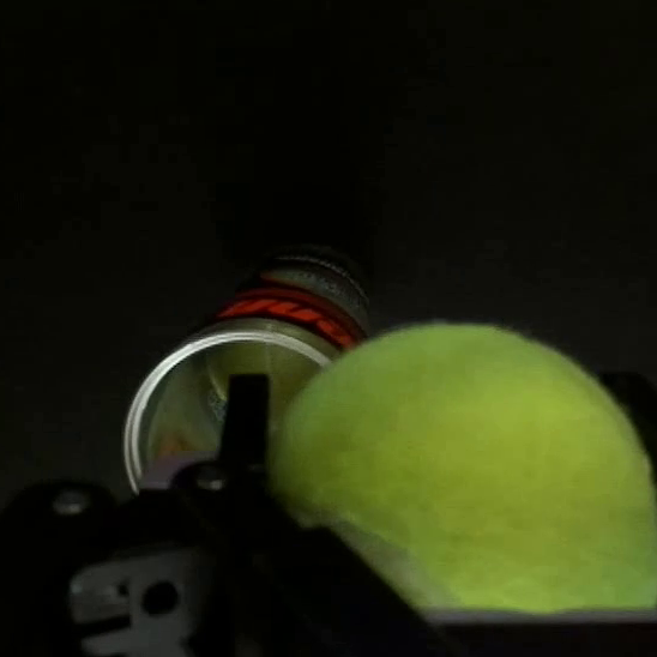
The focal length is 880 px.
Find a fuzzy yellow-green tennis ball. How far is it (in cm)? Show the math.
Location: (457, 445)
Opposite edges: (271, 460), (648, 473)
Apparent span = √((648 - 271)² + (473 - 460)²) = 377 px
Physical span ≈ 5.8 cm
Depth = focal length · physical span / apparent span = 880 · 5.8 / 377 = 13.5 cm
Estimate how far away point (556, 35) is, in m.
0.426
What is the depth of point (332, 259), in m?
0.442
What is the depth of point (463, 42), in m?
0.432
